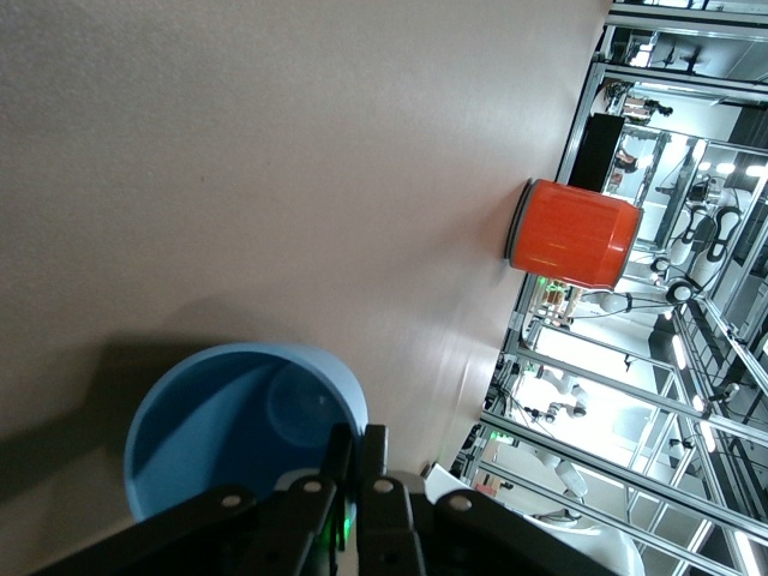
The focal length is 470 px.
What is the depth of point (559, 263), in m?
0.818
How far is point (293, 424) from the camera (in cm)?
23.3
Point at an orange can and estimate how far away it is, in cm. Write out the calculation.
Position in the image: (571, 234)
Endpoints: (560, 278), (585, 189)
Span in the image = √((585 − 560)² + (278 − 189)²) = 92 px
Actual span ≈ 16.2 cm
Distance = focal length × actual span ÷ span in the image = 470 × 16.2 ÷ 92 = 82.8 cm
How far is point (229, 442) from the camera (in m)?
0.201
